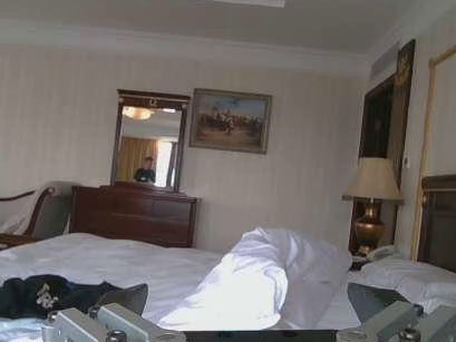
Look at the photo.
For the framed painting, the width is 0.77 m.
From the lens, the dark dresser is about 3.96 m away.
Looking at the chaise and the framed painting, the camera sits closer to the chaise.
